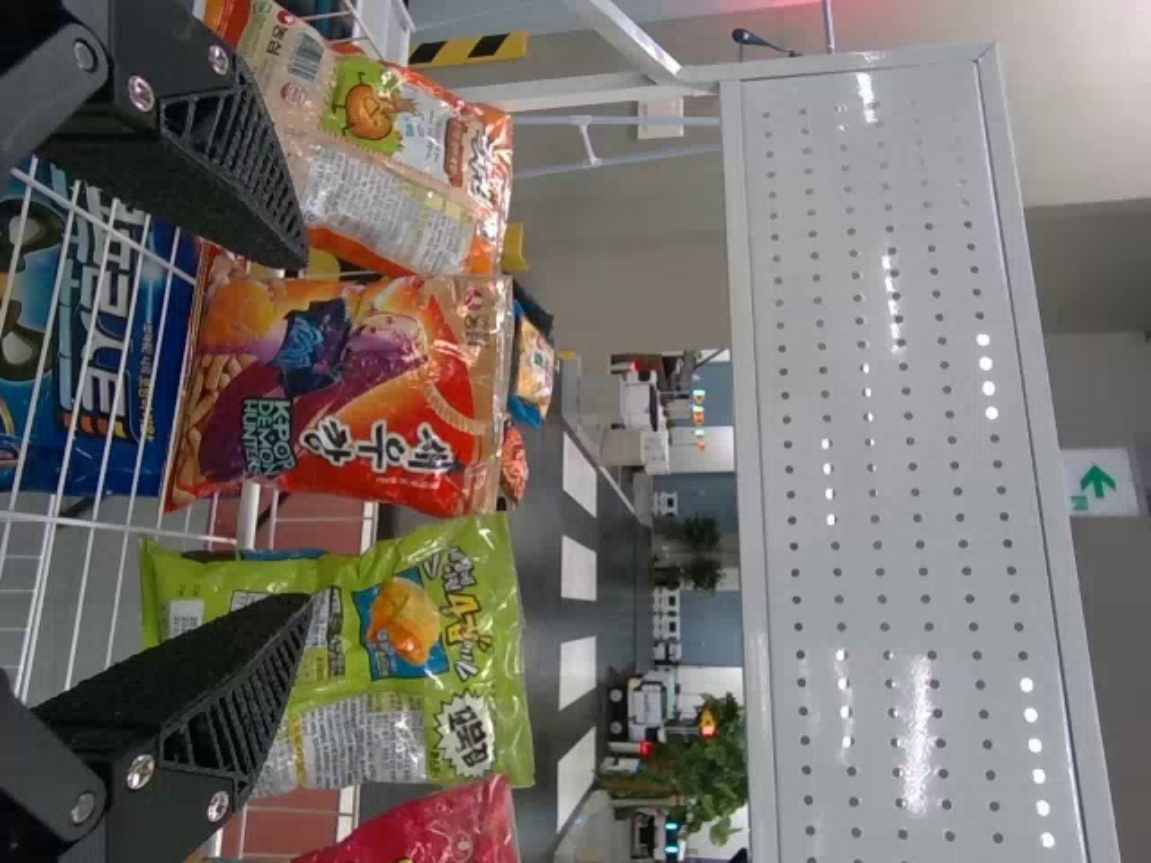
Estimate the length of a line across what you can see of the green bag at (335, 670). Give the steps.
Actual span: about 13.1 cm
Edge pixels: (327, 554), (344, 787)
Apparent span = sqrt((344 - 327)^2 + (787 - 554)^2) = 234 px
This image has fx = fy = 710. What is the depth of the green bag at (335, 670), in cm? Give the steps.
Distance from the camera = focal length * actual span / apparent span = 710 * 13.1 / 234 = 39.7 cm
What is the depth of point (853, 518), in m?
0.41
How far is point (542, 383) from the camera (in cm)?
170.0
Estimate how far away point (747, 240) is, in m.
0.48
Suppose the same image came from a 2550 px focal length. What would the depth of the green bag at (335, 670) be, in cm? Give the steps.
Distance from the camera = focal length * actual span / apparent span = 2550 * 13.1 / 234 = 142.8 cm
